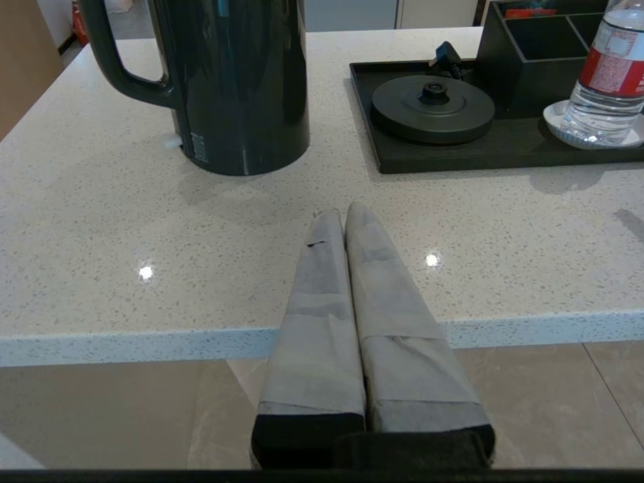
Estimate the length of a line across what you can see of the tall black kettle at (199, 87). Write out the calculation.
Real size: about 17.5 cm
Edge pixels: (115, 87), (306, 87)
Size in the image = 306 - 115 = 191 px
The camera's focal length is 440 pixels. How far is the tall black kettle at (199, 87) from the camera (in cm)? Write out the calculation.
Depth = focal length * real size / size in the image = 440 * 17.5 / 191 = 40.3 cm
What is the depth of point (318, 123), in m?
0.526
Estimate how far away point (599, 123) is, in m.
0.434
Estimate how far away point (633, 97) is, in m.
0.410
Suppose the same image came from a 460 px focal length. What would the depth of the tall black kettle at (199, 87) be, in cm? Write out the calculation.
Depth = focal length * real size / size in the image = 460 * 17.5 / 191 = 42.1 cm
